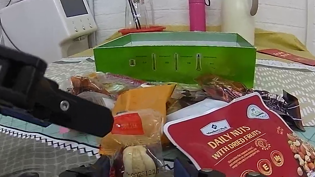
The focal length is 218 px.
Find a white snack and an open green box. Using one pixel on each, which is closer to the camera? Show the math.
White snack: at (138, 165), depth ≈ 14.9 cm
Open green box: at (175, 61), depth ≈ 34.0 cm
Comparison: 14.9 < 34.0
Closer to the camera: white snack
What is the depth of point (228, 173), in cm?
14.2
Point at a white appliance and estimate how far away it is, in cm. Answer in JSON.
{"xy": [49, 12], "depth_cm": 76.0}
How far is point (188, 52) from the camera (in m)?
0.33
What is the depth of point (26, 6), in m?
0.79
